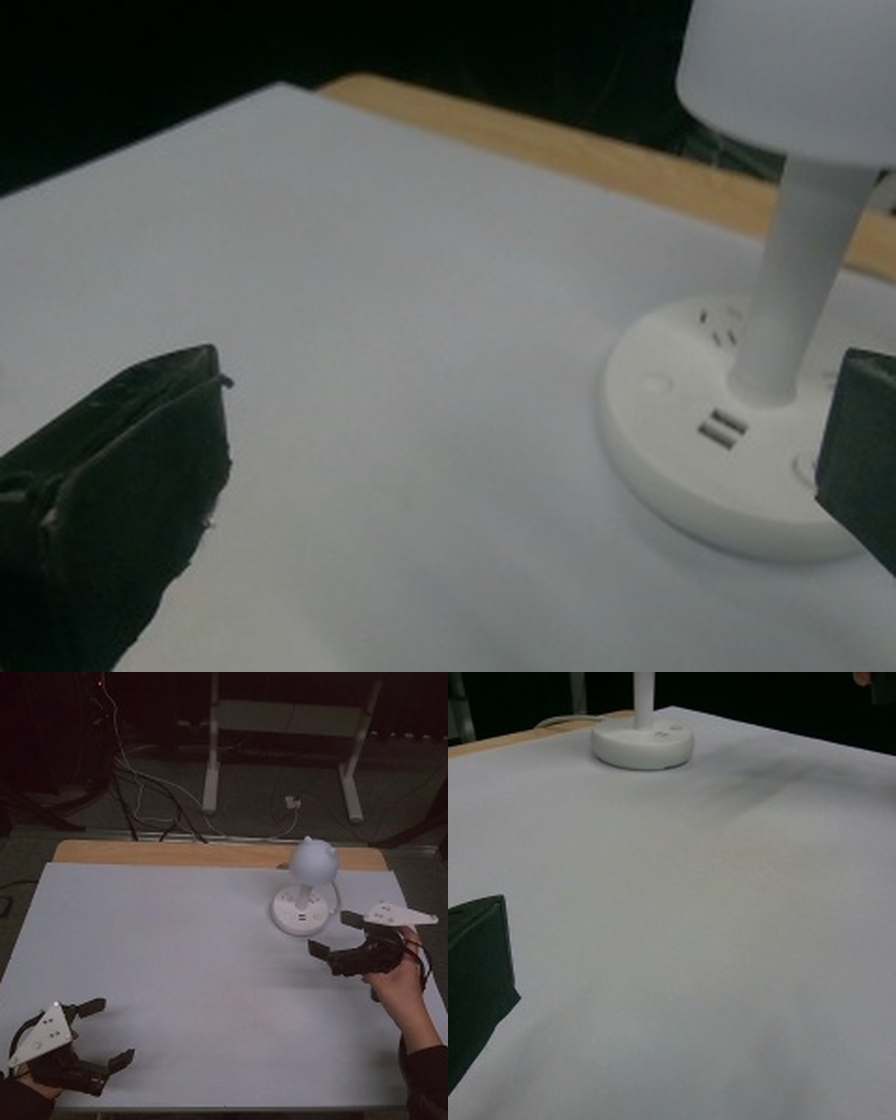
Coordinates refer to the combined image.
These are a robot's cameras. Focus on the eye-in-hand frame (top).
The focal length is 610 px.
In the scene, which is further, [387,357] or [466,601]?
[387,357]

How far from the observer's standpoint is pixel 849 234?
0.172 meters

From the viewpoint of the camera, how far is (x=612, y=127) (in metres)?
1.661

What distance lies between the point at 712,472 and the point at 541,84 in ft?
4.848

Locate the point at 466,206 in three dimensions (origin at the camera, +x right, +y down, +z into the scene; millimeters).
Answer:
(12, -86, 404)

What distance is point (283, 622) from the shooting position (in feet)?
0.697

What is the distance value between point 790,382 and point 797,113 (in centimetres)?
11.3

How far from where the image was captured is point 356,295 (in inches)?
13.62

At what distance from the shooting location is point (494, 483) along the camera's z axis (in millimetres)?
245

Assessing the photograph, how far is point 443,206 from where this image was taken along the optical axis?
40.7 centimetres

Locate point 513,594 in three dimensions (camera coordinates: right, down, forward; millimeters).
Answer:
(23, 90, 210)

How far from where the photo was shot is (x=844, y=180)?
0.160m

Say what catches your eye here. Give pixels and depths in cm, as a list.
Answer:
- dome shade (869,70): 12.1 cm

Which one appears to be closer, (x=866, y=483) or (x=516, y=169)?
(x=866, y=483)

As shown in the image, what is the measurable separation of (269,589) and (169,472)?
0.171 meters

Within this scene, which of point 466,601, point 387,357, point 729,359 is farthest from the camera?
point 387,357

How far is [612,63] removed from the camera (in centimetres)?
157.7

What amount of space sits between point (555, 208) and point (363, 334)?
0.509ft
